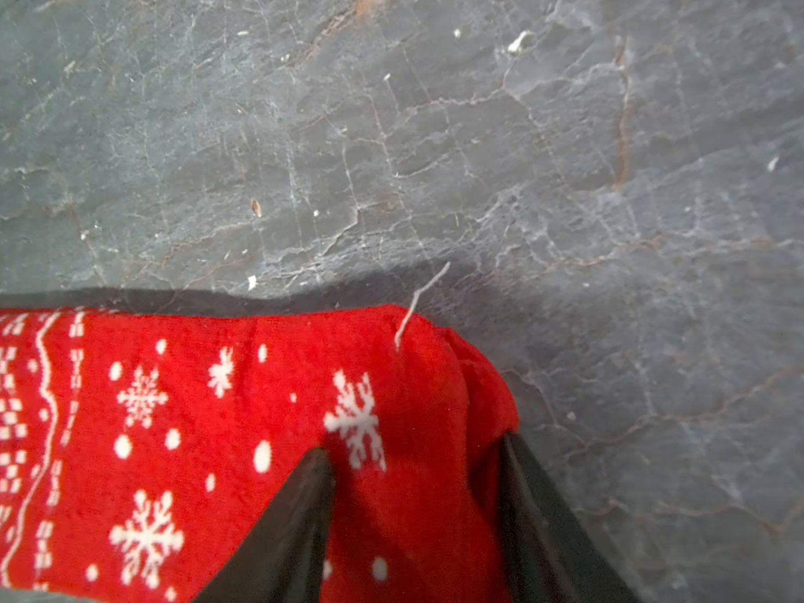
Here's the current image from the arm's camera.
Estimate the left/right move needed to align the gripper with the separate patterned sock located at (104, 443).
9.9 cm left
Compute the depth of the separate patterned sock located at (104, 443) in camera coordinates.
11.8 cm
